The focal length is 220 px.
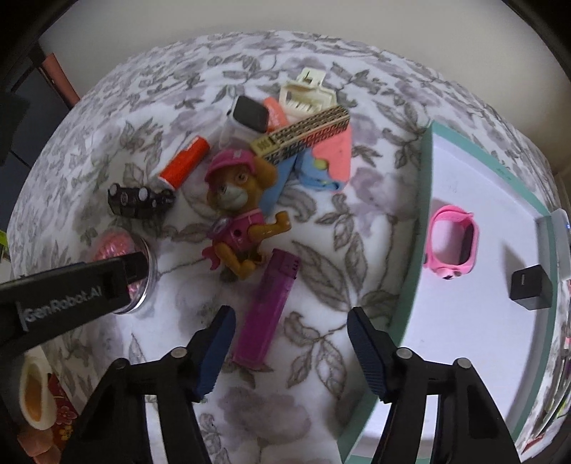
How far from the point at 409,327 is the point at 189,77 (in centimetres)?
41.4

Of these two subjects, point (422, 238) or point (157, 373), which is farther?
point (422, 238)

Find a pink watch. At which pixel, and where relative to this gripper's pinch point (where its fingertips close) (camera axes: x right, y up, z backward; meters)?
(451, 247), offset (0.134, 0.040, -0.018)

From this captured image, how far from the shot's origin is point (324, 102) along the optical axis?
0.165m

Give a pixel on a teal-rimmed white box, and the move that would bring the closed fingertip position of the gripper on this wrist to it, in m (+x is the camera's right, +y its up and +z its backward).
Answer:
(406, 285), offset (0.077, 0.014, -0.002)

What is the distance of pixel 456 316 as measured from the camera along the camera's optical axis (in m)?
0.132

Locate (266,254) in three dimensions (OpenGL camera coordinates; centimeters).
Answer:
(-1.6, -0.2, -15.4)

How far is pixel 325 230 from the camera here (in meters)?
0.158

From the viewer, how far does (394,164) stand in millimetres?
173

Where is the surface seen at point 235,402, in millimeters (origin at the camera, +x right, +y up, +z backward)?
(-38, -107, -126)

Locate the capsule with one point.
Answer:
(118, 247)

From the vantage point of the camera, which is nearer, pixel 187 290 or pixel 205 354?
pixel 205 354

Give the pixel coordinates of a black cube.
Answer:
(532,285)

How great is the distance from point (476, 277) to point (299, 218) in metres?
0.163

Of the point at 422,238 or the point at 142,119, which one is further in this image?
the point at 142,119

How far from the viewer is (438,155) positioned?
0.172 metres

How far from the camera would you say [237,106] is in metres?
0.138

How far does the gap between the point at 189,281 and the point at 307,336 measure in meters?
0.094

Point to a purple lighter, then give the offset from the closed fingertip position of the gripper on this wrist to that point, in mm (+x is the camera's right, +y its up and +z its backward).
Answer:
(268,307), offset (-14, 1, -6)

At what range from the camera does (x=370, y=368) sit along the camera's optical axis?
0.235 feet

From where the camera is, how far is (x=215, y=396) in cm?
12.7

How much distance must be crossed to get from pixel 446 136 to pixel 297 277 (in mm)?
205

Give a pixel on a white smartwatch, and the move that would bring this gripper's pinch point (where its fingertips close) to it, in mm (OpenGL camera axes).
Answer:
(249, 114), offset (-32, 142, -14)
